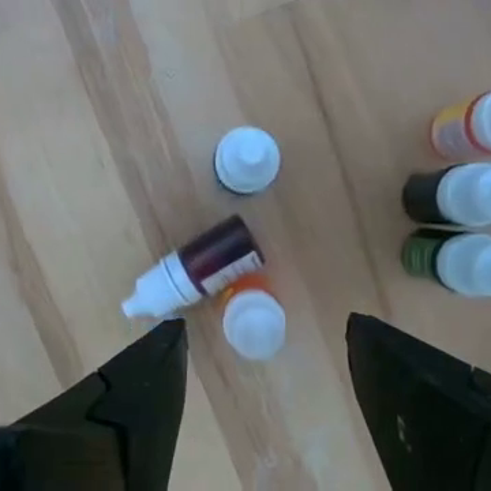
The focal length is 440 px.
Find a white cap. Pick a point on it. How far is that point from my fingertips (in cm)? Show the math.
Where the fingertips would meet: pixel (264, 328), depth: about 11.0 cm
White cap: pixel (248, 152), depth: about 11.2 cm
Ahead = object depth - fingertip depth = 11.2 - 11.0 = 0.2 cm
Right of the fingertips: about -0.4 cm
Down from the fingertips: about -4.4 cm
Total distance = sqrt(ahead^2 + right^2 + down^2) = sqrt(0.2^2 + (-0.4)^2 + (-4.4)^2) = 4.4 cm
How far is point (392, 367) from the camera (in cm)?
8.3
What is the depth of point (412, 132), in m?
0.15
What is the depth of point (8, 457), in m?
0.04
